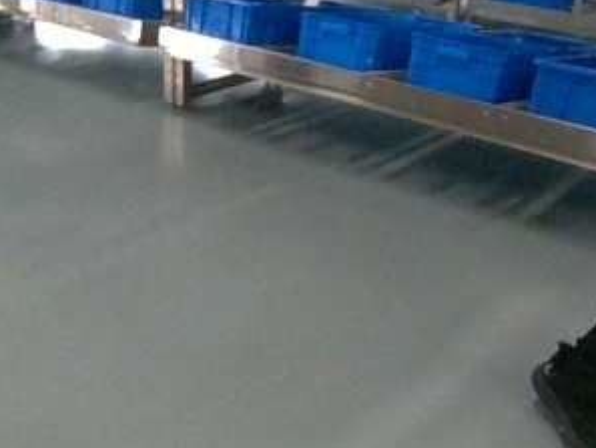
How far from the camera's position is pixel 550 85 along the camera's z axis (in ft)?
7.805

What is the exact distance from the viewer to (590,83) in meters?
2.311

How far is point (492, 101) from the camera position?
2.531 m

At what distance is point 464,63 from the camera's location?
255.4 cm

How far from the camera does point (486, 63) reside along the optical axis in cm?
251.6

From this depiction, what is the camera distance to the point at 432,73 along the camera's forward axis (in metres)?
2.627

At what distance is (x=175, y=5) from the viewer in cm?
322.8

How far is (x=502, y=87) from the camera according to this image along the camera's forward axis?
2542 millimetres

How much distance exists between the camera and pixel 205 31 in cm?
308.7
